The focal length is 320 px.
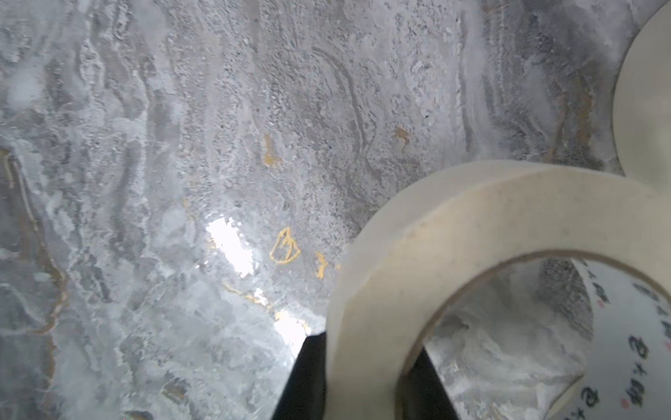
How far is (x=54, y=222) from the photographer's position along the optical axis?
0.555 ft

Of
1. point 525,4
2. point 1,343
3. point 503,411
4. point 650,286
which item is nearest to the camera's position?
point 650,286

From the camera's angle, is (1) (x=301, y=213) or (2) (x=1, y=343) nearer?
(1) (x=301, y=213)

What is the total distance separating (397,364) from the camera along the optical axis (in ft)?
0.25

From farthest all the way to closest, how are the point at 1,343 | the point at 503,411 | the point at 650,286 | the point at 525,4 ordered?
the point at 1,343, the point at 503,411, the point at 525,4, the point at 650,286

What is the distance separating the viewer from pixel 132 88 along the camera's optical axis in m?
0.16

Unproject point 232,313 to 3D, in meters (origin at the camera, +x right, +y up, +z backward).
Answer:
(-0.048, -0.045, -0.167)

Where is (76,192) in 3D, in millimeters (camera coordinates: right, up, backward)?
(-122, 9, -166)

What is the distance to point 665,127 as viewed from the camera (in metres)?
0.11

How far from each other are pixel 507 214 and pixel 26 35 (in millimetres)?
215

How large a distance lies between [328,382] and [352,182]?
89 millimetres

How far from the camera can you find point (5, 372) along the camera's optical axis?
18.4 cm

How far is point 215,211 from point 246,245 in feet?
0.07

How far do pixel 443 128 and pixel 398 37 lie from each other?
1.72 inches

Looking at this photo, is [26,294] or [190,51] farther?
[26,294]

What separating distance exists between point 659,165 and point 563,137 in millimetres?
35

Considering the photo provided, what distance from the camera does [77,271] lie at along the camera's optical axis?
0.564 feet

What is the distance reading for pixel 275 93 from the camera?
0.489ft

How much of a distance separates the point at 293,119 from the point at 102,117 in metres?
0.09

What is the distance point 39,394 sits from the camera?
0.602 feet

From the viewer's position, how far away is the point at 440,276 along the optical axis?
7.2cm

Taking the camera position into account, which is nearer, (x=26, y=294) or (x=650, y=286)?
(x=650, y=286)

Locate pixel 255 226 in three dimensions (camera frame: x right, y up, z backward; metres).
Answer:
(-0.037, -0.006, -0.160)
